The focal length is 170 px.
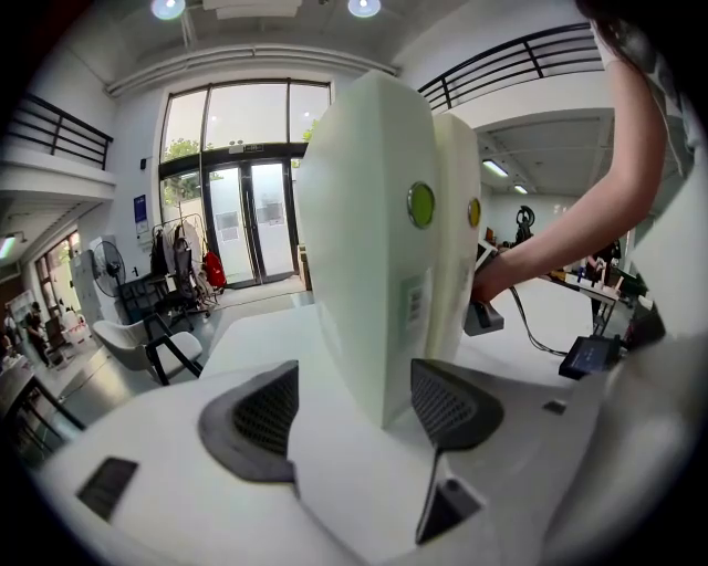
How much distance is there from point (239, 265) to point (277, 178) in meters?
1.840

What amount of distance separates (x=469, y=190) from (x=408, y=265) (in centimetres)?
9.7

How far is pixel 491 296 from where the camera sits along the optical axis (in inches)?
8.00

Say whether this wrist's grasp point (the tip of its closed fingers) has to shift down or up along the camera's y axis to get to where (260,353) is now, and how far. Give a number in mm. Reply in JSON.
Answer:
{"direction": "down", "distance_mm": 99}

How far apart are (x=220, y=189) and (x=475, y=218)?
12.245 feet

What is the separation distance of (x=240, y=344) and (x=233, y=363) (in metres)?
0.064

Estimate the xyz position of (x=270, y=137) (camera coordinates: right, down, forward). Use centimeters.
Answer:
(-161.1, -273.0, 240.0)

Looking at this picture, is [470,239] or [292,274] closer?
[470,239]

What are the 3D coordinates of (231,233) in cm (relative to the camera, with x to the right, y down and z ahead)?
(-229.2, -85.6, 263.5)

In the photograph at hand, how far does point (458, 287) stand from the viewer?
0.147 metres

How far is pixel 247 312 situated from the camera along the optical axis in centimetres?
204.7

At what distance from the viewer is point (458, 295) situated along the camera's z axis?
151mm

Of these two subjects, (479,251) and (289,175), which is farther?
(289,175)

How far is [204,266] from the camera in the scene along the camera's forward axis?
7.235ft

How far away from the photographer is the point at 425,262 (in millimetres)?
114

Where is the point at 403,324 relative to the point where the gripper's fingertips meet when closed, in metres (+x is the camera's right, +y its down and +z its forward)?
(0.028, -0.020, 0.009)

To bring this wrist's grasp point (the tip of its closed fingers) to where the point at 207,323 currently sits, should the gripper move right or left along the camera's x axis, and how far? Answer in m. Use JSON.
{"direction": "left", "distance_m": 1.961}

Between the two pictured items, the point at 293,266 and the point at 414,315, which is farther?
the point at 293,266

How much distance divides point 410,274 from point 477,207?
106 mm

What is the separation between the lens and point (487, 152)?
2.357 meters

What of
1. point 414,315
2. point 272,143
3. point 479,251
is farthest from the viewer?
point 272,143

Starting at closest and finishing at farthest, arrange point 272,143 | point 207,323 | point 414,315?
point 414,315
point 207,323
point 272,143

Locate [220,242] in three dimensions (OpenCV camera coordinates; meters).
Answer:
(-2.509, -0.693, 2.587)

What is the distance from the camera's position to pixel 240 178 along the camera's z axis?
2.428 metres

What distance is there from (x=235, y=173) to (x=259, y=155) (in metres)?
0.557

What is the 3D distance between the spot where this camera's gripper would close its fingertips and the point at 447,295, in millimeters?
93

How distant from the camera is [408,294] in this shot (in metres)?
0.114
